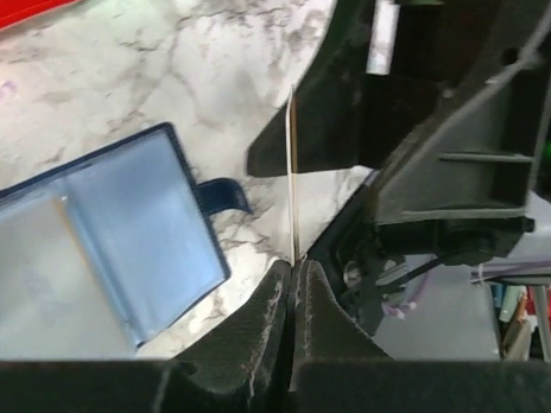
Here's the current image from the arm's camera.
Range to the spot at (x=152, y=173) in cm? Answer in a sentence. Answer: The camera is separated from the spot at (x=152, y=173) by 28.4 centimeters.
Estimate how far the spot at (x=532, y=237) lies from the spot at (x=514, y=239) in the physical scene. Measure in cm. Answer in a sentence. Answer: The segment joining the spot at (x=514, y=239) and the spot at (x=532, y=237) has a length of 2.1 centimeters.
Let me know the depth of the spot at (x=476, y=302). Measure in cm. Answer in a sentence. Answer: The spot at (x=476, y=302) sits 82.8 centimeters from the camera.
How far from the camera would you say the spot at (x=348, y=258) is in cm? Answer in a sentence. Answer: From the viewpoint of this photo, the spot at (x=348, y=258) is 46.9 centimeters away.
how far apart the spot at (x=152, y=173) and the spot at (x=476, y=302)
Measure in cm. Answer in a sentence. Answer: In the real scene, the spot at (x=152, y=173) and the spot at (x=476, y=302) are separated by 69.8 centimeters, point to point.
Looking at this photo, is the spot at (x=532, y=237) or the spot at (x=11, y=234) farther from where the picture was taken? Answer in a sentence. Answer: Of the spot at (x=532, y=237) and the spot at (x=11, y=234), the camera is farther from the spot at (x=532, y=237).
Range to the spot at (x=45, y=211) in cm? Answer in a sentence. Answer: In camera coordinates, the spot at (x=45, y=211) has a depth of 23.9 centimeters.
Quick check: how far is the spot at (x=11, y=234) from the spot at (x=348, y=258) in cm? Answer in a sentence. Answer: The spot at (x=11, y=234) and the spot at (x=348, y=258) are 30.4 centimeters apart.
